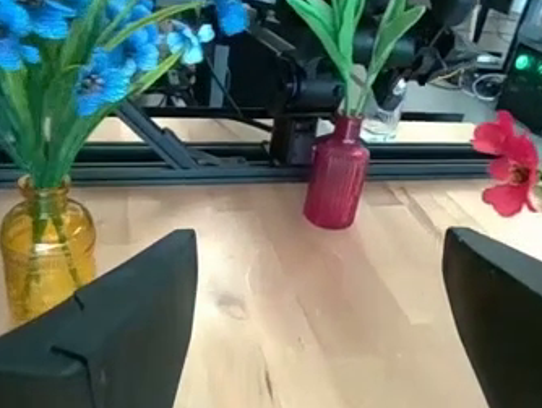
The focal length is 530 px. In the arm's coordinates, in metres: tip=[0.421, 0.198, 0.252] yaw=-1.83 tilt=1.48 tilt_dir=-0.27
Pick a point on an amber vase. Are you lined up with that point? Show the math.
Amber vase: pixel (49, 252)
Spot straight below the gripper: below the picture
Gap right in the picture ~ -0.149 m
Gap up in the picture ~ 0.214 m
Picture right, in the arm's axes = (cos(yaw), sin(yaw)) = (cos(-1.83), sin(-1.83)) = (-0.256, -0.967)
Picture up, in the arm's axes = (-sin(yaw), cos(yaw)) = (0.967, -0.256)
Move = gap right * picture right + gap up * picture up = -0.149 * (-0.256, -0.967) + 0.214 * (0.967, -0.256) = (0.245, 0.089) m
Goal = tip + move = (0.421, 0.198) + (0.245, 0.089) = (0.666, 0.287) m
Length of the move = sqrt(0.245**2 + 0.089**2) = 0.261 m
Lined up (within 0.02 m)? 0.261 >= 0.02, so no
